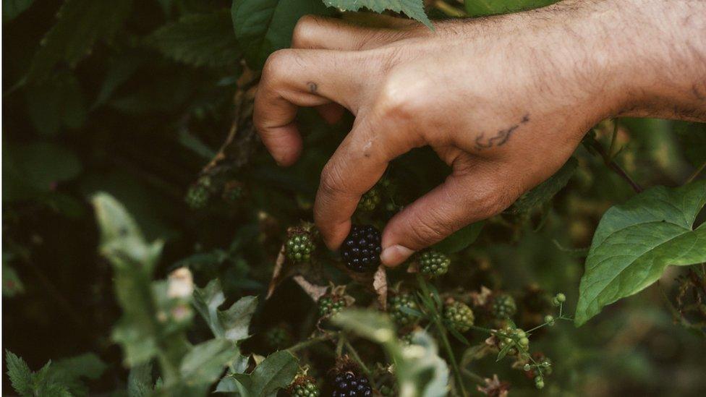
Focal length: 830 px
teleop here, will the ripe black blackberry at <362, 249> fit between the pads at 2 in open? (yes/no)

Yes.

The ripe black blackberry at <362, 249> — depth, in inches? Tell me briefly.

14 in.

